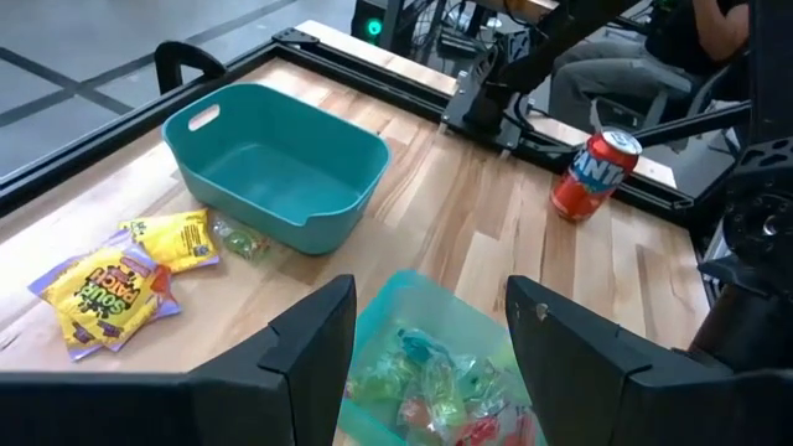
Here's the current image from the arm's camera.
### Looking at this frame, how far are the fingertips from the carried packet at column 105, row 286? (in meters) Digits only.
0.313

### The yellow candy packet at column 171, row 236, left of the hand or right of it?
left

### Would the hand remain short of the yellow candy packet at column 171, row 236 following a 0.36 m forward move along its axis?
no

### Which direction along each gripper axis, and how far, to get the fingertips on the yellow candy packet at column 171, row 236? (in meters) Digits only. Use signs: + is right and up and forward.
-0.221, -0.078, 0.245

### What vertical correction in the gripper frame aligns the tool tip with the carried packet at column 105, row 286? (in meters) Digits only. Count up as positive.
-0.095

